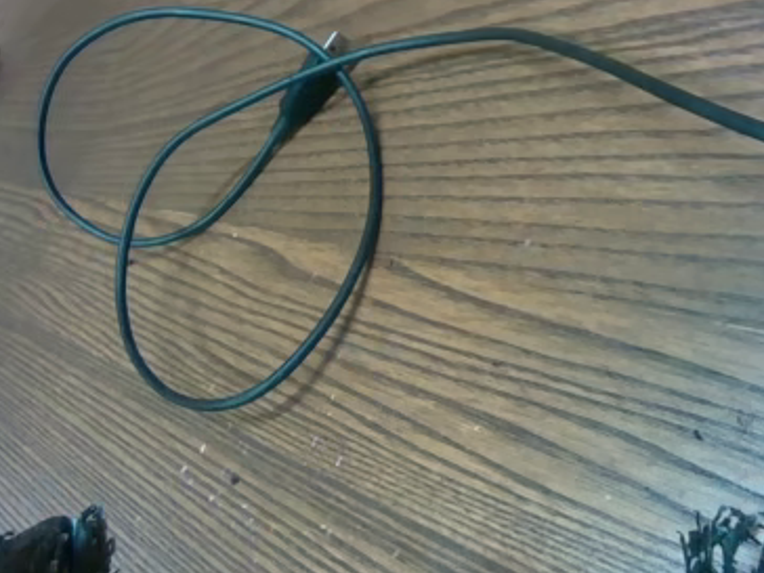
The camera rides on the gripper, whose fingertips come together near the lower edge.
Seen from the hand camera, aiming at the plug at (311, 91) calls for a shift up.
In the left-right direction, the plug at (311, 91) is displaced from the claw by 0.051 m left.
The plug at (311, 91) lies ahead of the gripper tips, along the gripper axis, by 0.213 m.
